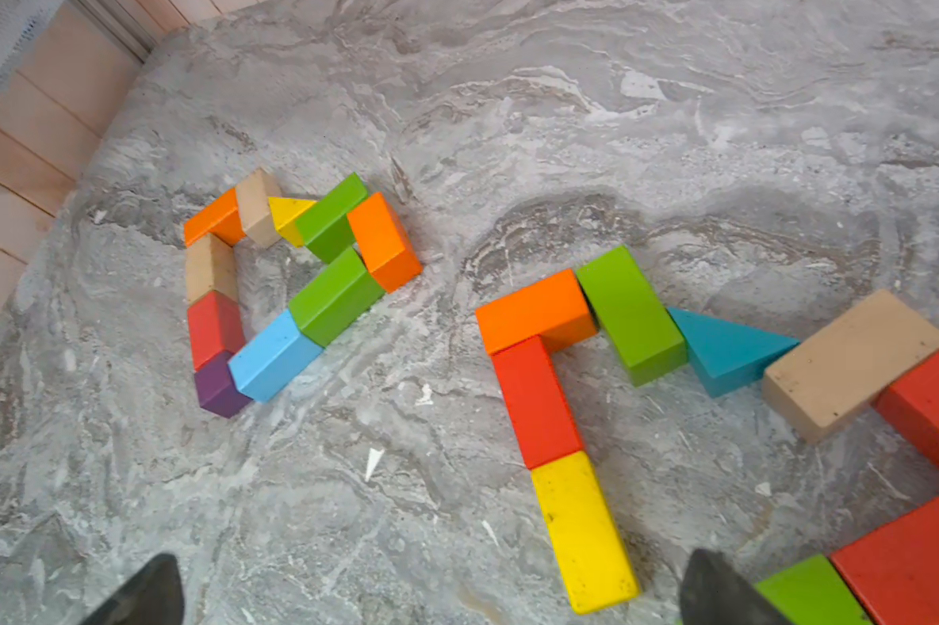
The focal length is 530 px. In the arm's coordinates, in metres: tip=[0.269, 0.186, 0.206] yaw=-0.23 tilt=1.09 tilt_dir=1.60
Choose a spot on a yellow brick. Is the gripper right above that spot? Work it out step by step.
Yellow brick: at (585, 539)
Going straight down, the gripper lands at: (623, 621)
Gap right in the picture ≈ -0.007 m
Gap up in the picture ≈ 0.028 m
Picture right, in the arm's axes = (cos(yaw), sin(yaw)) = (cos(-0.23), sin(-0.23)) = (0.974, -0.228)
Picture up, in the arm's axes = (-sin(yaw), cos(yaw)) = (0.228, 0.974)
Move = gap right · picture right + gap up · picture up = -0.007 · (0.974, -0.228) + 0.028 · (0.228, 0.974) = (0.000, 0.029) m
New position = tip + move = (0.269, 0.186) + (0.000, 0.029) = (0.269, 0.215) m
Length of the move = √(0.000² + 0.029²) = 0.029 m
Lined up (within 0.02 m)? 0.029 ≥ 0.02, so no
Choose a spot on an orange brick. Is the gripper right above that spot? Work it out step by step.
Orange brick: at (548, 312)
Going straight down, the gripper lands at: (623, 621)
Gap right in the picture ≈ -0.011 m
Gap up in the picture ≈ 0.135 m
Picture right, in the arm's axes = (cos(yaw), sin(yaw)) = (cos(-0.23), sin(-0.23)) = (0.974, -0.228)
Picture up, in the arm's axes = (-sin(yaw), cos(yaw)) = (0.228, 0.974)
Move = gap right · picture right + gap up · picture up = -0.011 · (0.974, -0.228) + 0.135 · (0.228, 0.974) = (0.020, 0.134) m
New position = tip + move = (0.269, 0.186) + (0.020, 0.134) = (0.289, 0.320) m
Length of the move = √(0.020² + 0.134²) = 0.135 m
Lined up (within 0.02 m)? 0.135 ≥ 0.02, so no
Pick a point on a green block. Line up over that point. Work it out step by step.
Green block: at (627, 305)
Going straight down, the gripper lands at: (623, 621)
Gap right in the picture ≈ 0.029 m
Gap up in the picture ≈ 0.129 m
Picture right, in the arm's axes = (cos(yaw), sin(yaw)) = (cos(-0.23), sin(-0.23)) = (0.974, -0.228)
Picture up, in the arm's axes = (-sin(yaw), cos(yaw)) = (0.228, 0.974)
Move = gap right · picture right + gap up · picture up = 0.029 · (0.974, -0.228) + 0.129 · (0.228, 0.974) = (0.058, 0.119) m
New position = tip + move = (0.269, 0.186) + (0.058, 0.119) = (0.327, 0.305) m
Length of the move = √(0.058² + 0.119²) = 0.132 m
Already lined up (within 0.02 m)? 0.132 ≥ 0.02, so no
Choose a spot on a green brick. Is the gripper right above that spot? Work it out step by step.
Green brick: at (342, 292)
Going straight down, the gripper lands at: (623, 621)
Gap right in the picture ≈ -0.149 m
Gap up in the picture ≈ 0.179 m
Picture right, in the arm's axes = (cos(yaw), sin(yaw)) = (cos(-0.23), sin(-0.23)) = (0.974, -0.228)
Picture up, in the arm's axes = (-sin(yaw), cos(yaw)) = (0.228, 0.974)
Move = gap right · picture right + gap up · picture up = -0.149 · (0.974, -0.228) + 0.179 · (0.228, 0.974) = (-0.104, 0.208) m
New position = tip + move = (0.269, 0.186) + (-0.104, 0.208) = (0.165, 0.394) m
Length of the move = √((-0.104)² + 0.208²) = 0.233 m
Lined up (within 0.02 m)? 0.233 ≥ 0.02, so no
